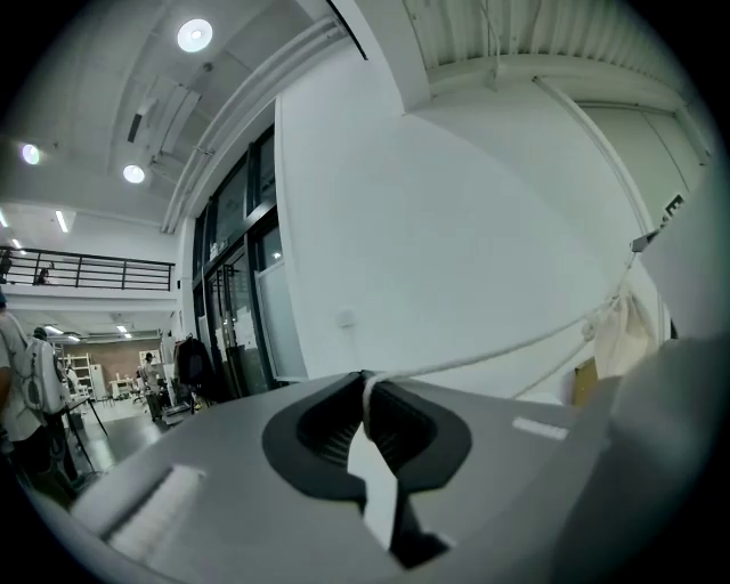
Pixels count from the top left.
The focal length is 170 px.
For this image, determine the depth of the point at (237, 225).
2446 millimetres
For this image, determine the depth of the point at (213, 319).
2605 millimetres
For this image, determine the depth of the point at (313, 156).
1178 millimetres
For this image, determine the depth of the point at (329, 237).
1060 millimetres
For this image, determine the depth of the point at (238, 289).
2139 millimetres
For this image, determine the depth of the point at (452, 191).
748 millimetres
